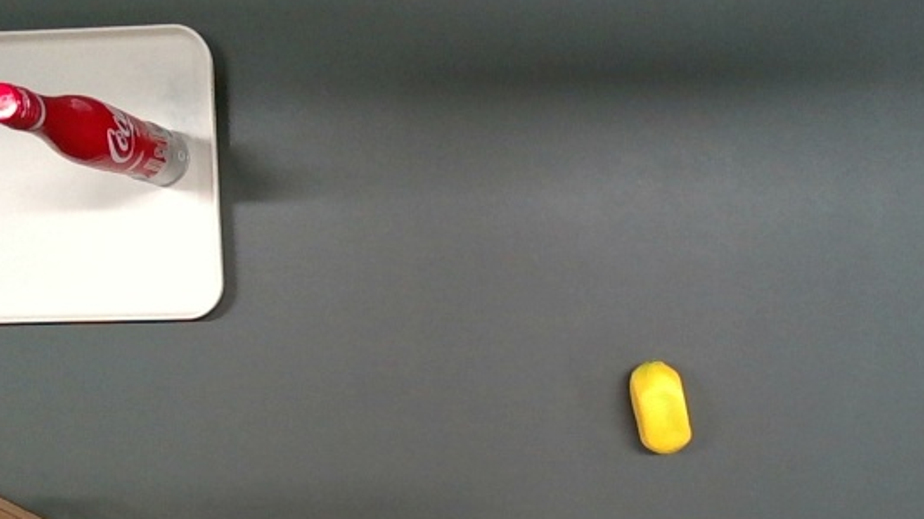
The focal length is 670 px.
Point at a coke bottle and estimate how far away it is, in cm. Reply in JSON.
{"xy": [92, 130], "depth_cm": 49.3}
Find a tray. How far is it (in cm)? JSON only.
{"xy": [37, 249], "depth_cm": 62.9}
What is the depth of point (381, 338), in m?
0.618
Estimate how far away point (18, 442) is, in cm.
64.5
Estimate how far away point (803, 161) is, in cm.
58.8
